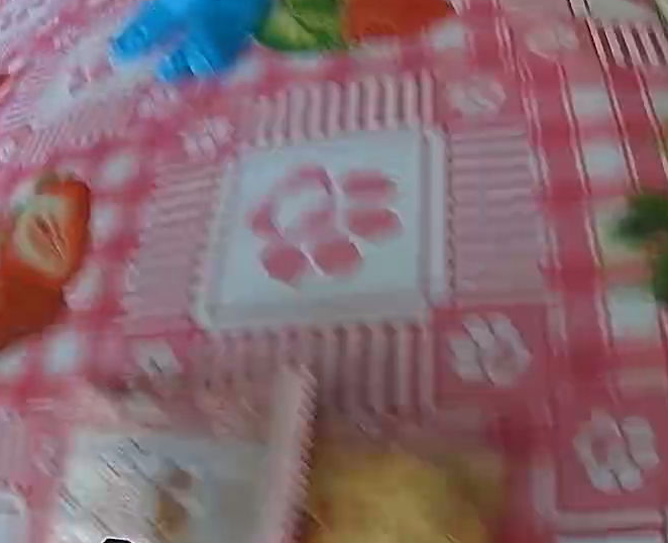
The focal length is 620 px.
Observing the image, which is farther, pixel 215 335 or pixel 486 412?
pixel 215 335

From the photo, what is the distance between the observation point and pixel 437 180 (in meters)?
0.184

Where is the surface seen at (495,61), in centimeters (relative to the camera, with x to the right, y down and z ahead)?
(5.5, -7.6, 20.7)

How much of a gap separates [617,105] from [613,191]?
0.037 metres

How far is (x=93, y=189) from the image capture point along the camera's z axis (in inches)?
9.15

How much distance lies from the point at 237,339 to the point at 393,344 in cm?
4.5

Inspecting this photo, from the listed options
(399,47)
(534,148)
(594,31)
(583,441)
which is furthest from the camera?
(399,47)

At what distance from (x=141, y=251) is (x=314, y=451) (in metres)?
0.097

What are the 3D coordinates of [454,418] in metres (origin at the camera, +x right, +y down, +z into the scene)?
(0.029, 0.035, 0.144)

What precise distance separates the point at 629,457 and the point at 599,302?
41 mm

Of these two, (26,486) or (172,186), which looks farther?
(172,186)

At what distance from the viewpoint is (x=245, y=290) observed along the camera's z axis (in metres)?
0.183

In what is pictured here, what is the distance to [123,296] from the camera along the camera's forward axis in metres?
0.197

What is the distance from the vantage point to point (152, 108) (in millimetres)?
249

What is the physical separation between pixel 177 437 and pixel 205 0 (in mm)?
207

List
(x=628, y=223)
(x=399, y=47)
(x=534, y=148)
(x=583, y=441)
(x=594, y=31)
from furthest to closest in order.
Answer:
(x=399, y=47), (x=594, y=31), (x=534, y=148), (x=628, y=223), (x=583, y=441)

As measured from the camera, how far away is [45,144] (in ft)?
0.868

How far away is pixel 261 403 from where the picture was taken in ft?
0.479

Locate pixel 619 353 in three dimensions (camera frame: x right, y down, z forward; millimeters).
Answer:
(69, 19, 140)

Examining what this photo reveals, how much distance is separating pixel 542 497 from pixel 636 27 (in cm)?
17.5

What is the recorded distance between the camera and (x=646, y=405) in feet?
0.429

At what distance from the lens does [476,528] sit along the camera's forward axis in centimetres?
12.0

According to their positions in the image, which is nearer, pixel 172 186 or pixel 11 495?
pixel 11 495
